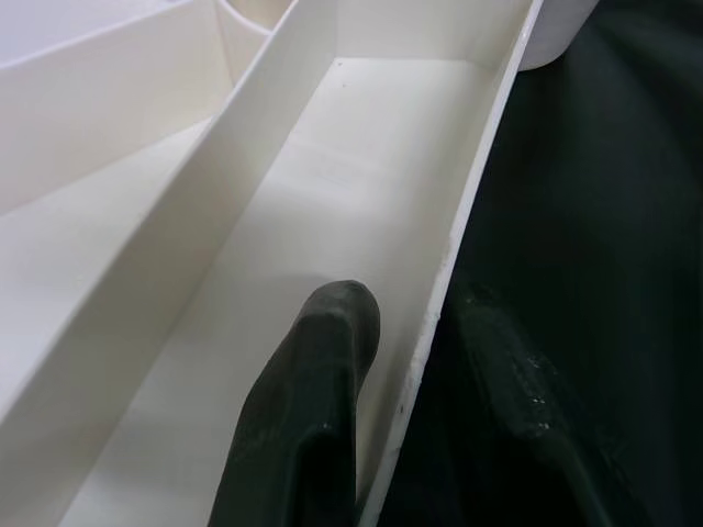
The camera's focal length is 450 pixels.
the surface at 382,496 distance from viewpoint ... 6.8 cm
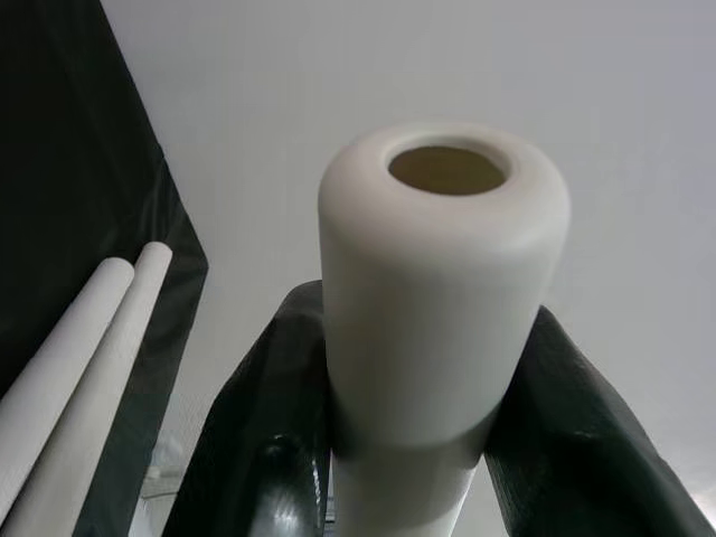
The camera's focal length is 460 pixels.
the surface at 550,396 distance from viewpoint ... 6.0 cm
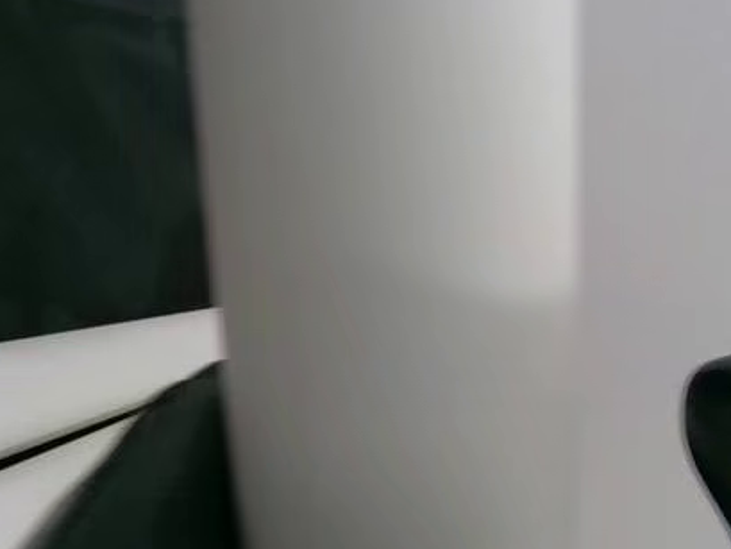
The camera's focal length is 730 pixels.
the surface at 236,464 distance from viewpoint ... 7.1 cm
